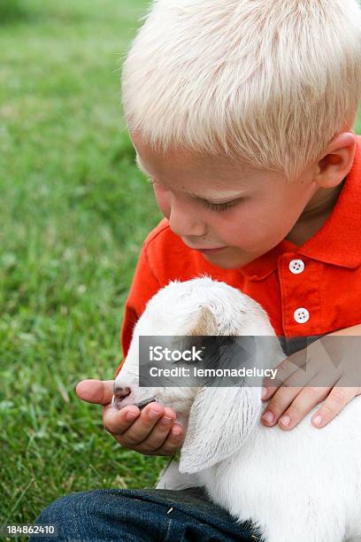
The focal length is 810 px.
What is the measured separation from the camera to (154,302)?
83.6 inches

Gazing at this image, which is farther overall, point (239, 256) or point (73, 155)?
point (73, 155)

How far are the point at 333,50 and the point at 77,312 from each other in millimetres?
1863

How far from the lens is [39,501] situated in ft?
8.55

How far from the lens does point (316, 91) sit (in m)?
2.04

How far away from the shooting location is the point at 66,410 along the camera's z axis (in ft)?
10.0

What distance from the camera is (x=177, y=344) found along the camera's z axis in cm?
204

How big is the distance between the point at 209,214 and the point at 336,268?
48 cm

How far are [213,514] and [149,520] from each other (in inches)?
7.2

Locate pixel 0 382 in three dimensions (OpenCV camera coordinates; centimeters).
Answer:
(-70, 43, 319)

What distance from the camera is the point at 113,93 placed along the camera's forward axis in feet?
23.2

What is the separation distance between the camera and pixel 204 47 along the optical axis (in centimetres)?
201

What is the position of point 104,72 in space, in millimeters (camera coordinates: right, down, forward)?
(-721, -1892, 7762)

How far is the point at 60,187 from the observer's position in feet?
15.6

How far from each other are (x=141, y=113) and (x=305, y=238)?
690 millimetres

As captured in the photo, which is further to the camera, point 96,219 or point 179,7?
point 96,219

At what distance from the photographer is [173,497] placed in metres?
2.36

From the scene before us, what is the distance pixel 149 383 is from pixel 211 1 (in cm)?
100

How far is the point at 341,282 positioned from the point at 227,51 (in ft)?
2.58

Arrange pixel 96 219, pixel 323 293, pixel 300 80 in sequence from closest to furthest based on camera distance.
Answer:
1. pixel 300 80
2. pixel 323 293
3. pixel 96 219

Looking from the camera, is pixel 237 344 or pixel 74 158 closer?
pixel 237 344

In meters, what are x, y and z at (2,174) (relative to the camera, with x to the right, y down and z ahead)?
(-1.09, -0.59, 4.98)

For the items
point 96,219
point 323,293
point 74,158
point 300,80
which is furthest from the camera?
point 74,158
